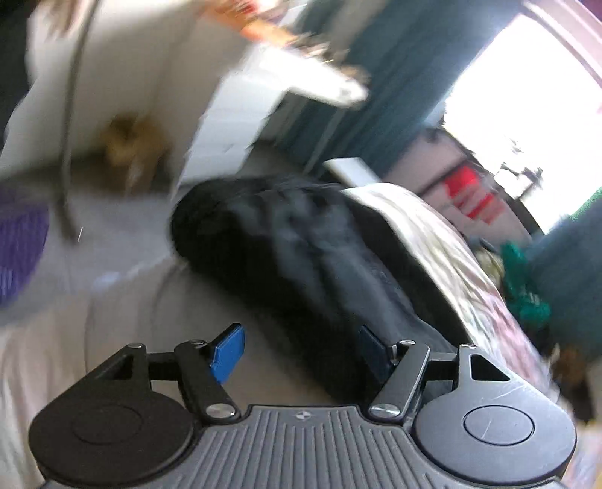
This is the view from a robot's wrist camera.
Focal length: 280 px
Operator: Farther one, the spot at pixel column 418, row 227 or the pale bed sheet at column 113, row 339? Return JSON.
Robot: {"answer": "spot at pixel column 418, row 227"}
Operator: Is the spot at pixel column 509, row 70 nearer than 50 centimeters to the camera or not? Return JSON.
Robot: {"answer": false}
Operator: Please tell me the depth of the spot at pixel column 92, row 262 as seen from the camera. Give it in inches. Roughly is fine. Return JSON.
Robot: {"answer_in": 32}
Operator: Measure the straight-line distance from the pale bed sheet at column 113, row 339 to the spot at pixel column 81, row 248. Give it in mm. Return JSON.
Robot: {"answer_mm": 920}
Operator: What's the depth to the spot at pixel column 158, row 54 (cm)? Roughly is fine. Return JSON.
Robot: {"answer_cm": 85}
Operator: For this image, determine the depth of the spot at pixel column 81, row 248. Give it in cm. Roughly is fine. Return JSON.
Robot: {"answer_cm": 81}
